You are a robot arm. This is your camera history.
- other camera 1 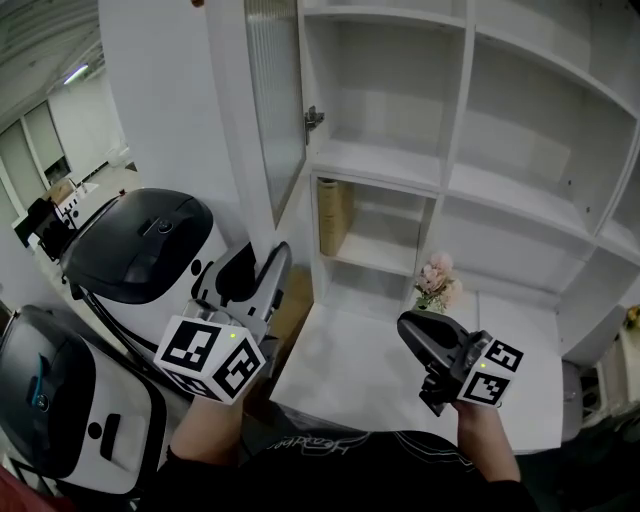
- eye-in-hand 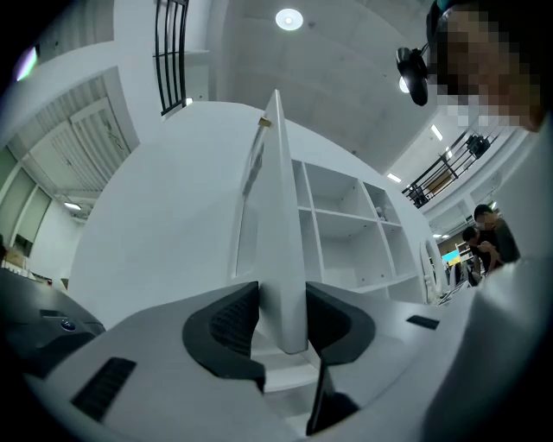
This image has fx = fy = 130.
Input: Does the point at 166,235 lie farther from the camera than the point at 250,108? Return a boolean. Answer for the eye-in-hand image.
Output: False
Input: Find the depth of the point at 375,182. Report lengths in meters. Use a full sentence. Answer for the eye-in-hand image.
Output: The point at 375,182 has a depth from the camera of 1.41 m.
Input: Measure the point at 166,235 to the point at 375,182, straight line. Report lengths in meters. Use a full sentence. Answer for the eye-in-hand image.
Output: The distance separating the point at 166,235 and the point at 375,182 is roughly 2.11 m.
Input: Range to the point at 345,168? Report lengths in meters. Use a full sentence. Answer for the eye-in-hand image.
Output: Looking through the camera, the point at 345,168 is about 1.32 m away.
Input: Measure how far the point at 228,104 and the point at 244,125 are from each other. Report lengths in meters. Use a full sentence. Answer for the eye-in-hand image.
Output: The real-world distance between the point at 228,104 and the point at 244,125 is approximately 0.92 m.
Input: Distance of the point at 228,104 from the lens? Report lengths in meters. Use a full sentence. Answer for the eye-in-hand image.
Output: The distance between the lens and the point at 228,104 is 1.60 m.
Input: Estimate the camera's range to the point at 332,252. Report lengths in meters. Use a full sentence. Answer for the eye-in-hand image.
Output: The z-distance from the camera to the point at 332,252 is 0.73 m.
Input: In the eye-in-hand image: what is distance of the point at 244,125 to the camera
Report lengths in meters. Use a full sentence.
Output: Measured from the camera, the point at 244,125 is 1.28 m away.
